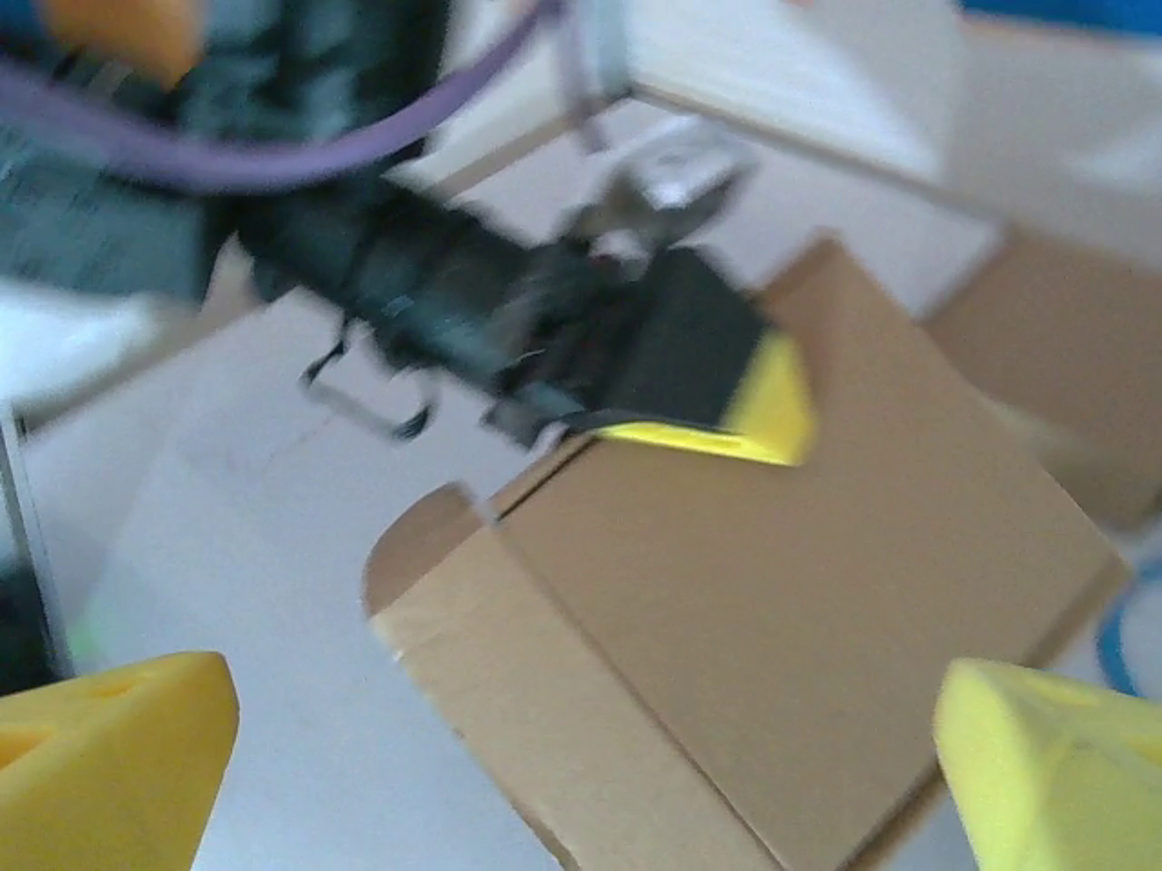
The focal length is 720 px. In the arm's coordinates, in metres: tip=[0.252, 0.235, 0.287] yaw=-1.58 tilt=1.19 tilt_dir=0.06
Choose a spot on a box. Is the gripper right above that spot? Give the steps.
Box: at (854, 599)
Spot straight below the gripper: below the picture
Error right in the picture ≈ 0.063 m
Error up in the picture ≈ 0.072 m
Picture right, in the arm's axes = (cos(yaw), sin(yaw)) = (cos(-1.58), sin(-1.58)) = (-0.009, -1.000)
Picture up, in the arm's axes = (-sin(yaw), cos(yaw)) = (1.000, -0.009)
Move = error right · picture right + error up · picture up = 0.063 · (-0.009, -1.000) + 0.072 · (1.000, -0.009) = (0.071, -0.064) m
Target = tip + move = (0.252, 0.235) + (0.071, -0.064) = (0.323, 0.171) m
Distance to move = √(0.071² + (-0.064)²) = 0.096 m
Lined up (within 0.02 m)? 0.096 ≥ 0.02, so no
